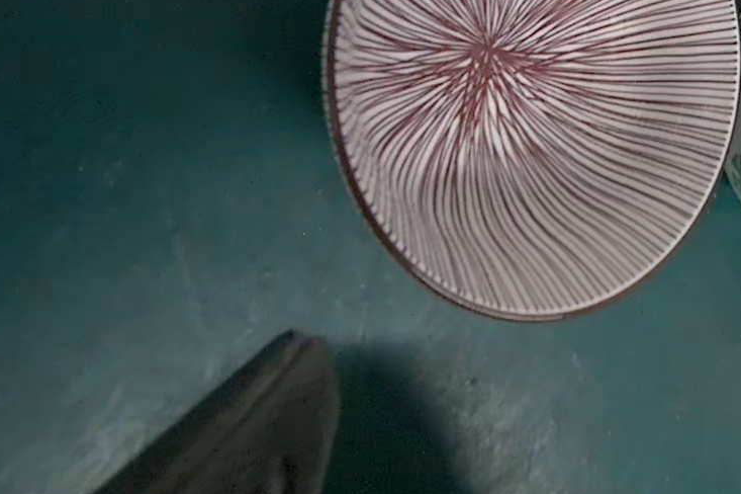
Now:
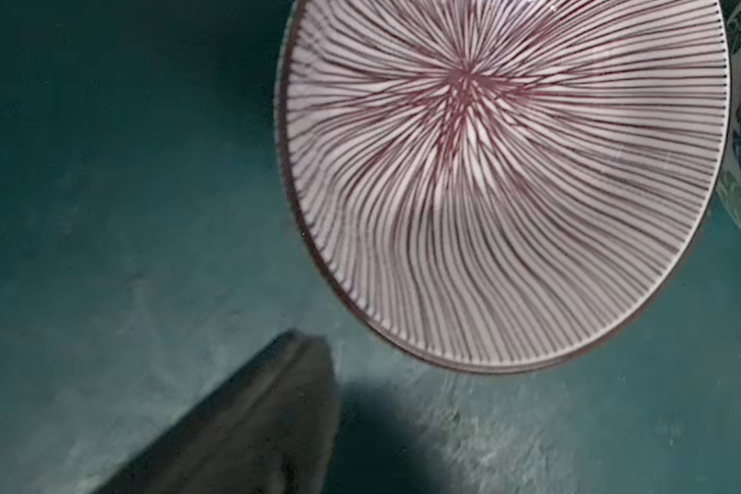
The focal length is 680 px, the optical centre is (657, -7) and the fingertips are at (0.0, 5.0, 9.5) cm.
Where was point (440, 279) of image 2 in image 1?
[465, 236]
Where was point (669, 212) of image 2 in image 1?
[681, 180]
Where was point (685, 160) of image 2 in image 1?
[697, 132]
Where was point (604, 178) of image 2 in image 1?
[617, 150]
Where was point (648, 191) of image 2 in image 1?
[660, 162]
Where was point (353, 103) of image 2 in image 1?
[383, 69]
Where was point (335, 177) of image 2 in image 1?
[368, 137]
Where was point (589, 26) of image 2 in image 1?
[606, 6]
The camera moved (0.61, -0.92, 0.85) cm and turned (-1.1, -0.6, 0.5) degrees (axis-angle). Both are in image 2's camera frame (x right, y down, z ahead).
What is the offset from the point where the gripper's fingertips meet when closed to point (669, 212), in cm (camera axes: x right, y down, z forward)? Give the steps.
Same point in image 1: (681, 180)
Lens distortion: small
Corrected for the turn = (681, 180) rotated by (1.1, 0.6, -0.5) degrees = (690, 166)
Shift in y = 166 - 212 = -46 px
Pixels from centre = 166 - (-7) = 173 px
Depth = (focal length · move down - pixels from centre · move ahead) / shift = (680 · (-0.92) - 173 · 0.85) / (-46) = (-625.6 - 147.05) / (-46) = -772.65 / (-46) = 16.8 cm
Right of the camera ≈ 0.3 cm
Down from the camera ≈ 5.1 cm
Offset = (right, down, depth) - fingertips = (0.3, 5.1, 16.8) - (0.0, 5.0, 9.5) = (0.3, 0.1, 7.3) cm
Between the fingers? no
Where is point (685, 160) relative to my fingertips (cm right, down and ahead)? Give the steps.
Same point in image 1: (697, 132)
Lens distortion: small
Corrected for the turn = (697, 132) rotated by (1.1, 0.6, -0.5) degrees = (705, 118)
Shift in y = 118 - 160 = -42 px
Pixels from centre = 118 - (-7) = 125 px
Depth = (focal length · move down - pixels from centre · move ahead) / shift = (680 · (-0.92) - 125 · 0.85) / (-42) = (-625.6 - 106.25) / (-42) = -731.85 / (-42) = 17.4 cm
Right of the camera ≈ 0.7 cm
Down from the camera ≈ 4.0 cm
Offset = (right, down, depth) - fingertips = (0.7, 4.0, 17.4) - (0.0, 5.0, 9.5) = (0.7, -1.0, 7.9) cm
Between the fingers? no
